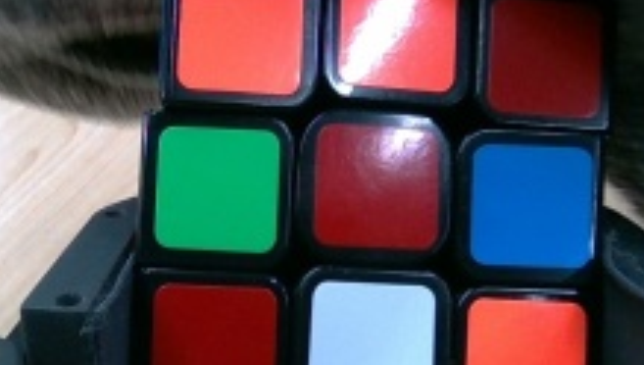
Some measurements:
Input: How far from the camera would you say the cube at (377,192) is? Use centimeters. Round it. Just the number.
Output: 9
Input: Find the distance between the surface at (533,57) and the camera. Use centimeters. Round it. Just the number.
Output: 9
Input: distance camera the surface at (251,7)
Use centimeters. Round it. Just the number.
Output: 9
Input: distance from camera to the surface at (486,19)? Use centimeters. Round it. Just the number.
Output: 9
Input: Depth of the surface at (272,269) from the viewer? Use centimeters. Round it. Just the number.
Output: 8
Input: More than 3.9 cm between the camera and the surface at (354,284)?
Output: yep
